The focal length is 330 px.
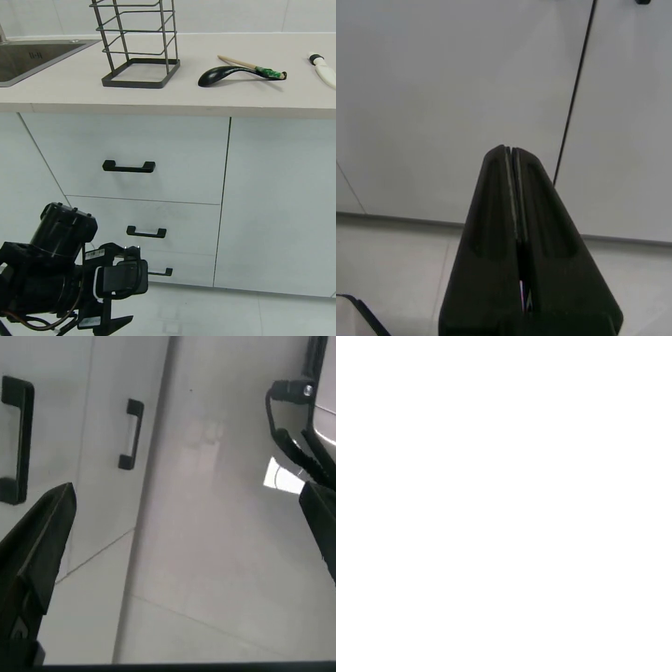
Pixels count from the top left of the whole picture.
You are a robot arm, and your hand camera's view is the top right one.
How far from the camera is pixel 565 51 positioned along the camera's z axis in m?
0.387

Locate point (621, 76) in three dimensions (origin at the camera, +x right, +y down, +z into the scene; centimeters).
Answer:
(14.3, -11.2, 40.7)

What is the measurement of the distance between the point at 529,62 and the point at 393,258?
565 millimetres

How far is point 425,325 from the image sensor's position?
2.173 ft

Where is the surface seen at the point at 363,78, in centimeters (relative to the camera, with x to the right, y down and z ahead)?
(-19.0, -12.0, 42.7)

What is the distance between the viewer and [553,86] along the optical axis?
42.5 centimetres

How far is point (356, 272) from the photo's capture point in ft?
2.363

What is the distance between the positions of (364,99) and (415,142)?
0.102 meters

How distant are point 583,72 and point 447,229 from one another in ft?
1.747

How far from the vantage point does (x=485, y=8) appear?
1.156 ft

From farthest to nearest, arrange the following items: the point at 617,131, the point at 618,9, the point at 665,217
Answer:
1. the point at 665,217
2. the point at 617,131
3. the point at 618,9

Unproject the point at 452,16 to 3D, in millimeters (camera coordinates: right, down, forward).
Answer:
(-59, -169, 361)

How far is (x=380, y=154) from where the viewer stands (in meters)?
0.543

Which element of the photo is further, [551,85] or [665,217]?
[665,217]

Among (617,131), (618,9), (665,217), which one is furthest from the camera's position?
(665,217)

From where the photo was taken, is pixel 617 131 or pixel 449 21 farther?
pixel 617 131

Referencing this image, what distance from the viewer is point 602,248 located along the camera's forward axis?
78.8cm

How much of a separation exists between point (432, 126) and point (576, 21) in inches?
9.80

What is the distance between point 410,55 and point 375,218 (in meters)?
0.531

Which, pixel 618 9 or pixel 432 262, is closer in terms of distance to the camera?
pixel 618 9

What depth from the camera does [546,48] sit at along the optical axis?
0.386 metres

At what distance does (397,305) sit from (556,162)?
0.461m

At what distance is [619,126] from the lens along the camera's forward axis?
47.2 cm
